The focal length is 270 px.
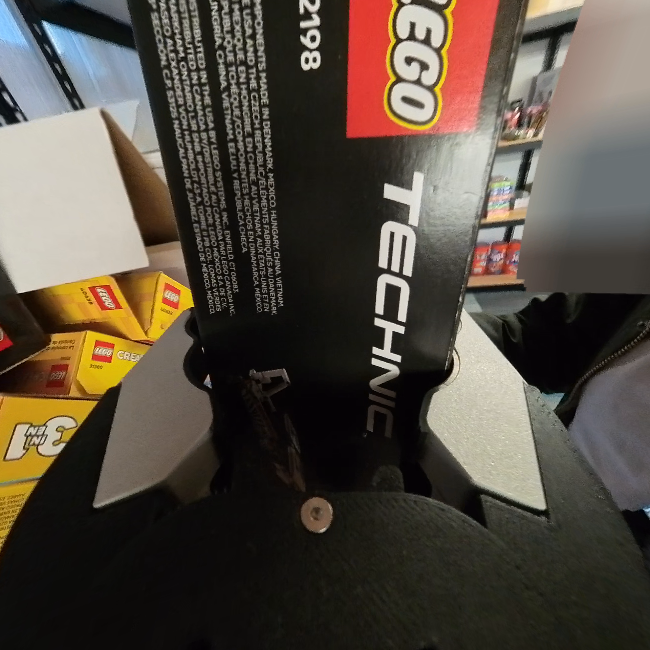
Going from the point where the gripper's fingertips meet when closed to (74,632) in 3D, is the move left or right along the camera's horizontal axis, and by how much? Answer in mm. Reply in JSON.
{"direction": "left", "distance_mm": 35}

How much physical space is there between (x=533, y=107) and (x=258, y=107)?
2.79 m

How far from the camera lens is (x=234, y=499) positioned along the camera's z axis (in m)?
0.05

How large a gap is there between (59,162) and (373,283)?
0.22 meters

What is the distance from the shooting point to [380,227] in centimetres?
6.9

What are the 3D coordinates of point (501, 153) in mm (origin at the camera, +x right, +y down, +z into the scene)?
(1533, -1489, 2363)

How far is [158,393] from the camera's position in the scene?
8.0 centimetres

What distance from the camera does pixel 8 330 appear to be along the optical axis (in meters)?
0.17

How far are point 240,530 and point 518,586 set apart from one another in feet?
0.15

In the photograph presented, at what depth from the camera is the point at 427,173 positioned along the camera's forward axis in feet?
0.21

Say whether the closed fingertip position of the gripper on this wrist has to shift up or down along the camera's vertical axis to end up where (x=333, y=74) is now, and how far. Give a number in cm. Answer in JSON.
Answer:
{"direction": "up", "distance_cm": 3.9}

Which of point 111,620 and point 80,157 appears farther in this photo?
point 80,157

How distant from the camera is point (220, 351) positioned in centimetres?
9.2

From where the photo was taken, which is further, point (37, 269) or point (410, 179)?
point (37, 269)

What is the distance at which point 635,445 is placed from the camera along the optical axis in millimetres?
269

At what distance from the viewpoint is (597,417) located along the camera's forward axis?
27.9 cm

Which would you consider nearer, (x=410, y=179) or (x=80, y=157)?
(x=410, y=179)

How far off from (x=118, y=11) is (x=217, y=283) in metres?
1.13

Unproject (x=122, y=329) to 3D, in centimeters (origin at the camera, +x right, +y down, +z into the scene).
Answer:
(-16.7, 0.3, 22.4)

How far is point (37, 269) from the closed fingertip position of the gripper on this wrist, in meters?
0.19

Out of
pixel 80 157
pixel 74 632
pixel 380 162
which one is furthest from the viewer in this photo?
pixel 80 157

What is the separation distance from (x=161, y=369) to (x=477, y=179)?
0.10 meters

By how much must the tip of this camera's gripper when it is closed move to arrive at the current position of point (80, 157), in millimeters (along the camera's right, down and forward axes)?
(-152, -90, 17)

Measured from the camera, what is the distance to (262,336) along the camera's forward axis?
87mm

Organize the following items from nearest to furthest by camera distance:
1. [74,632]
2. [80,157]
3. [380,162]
[74,632] < [380,162] < [80,157]

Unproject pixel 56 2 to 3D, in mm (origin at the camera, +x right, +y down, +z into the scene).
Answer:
(-537, -644, 546)

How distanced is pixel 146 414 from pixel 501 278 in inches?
116.70
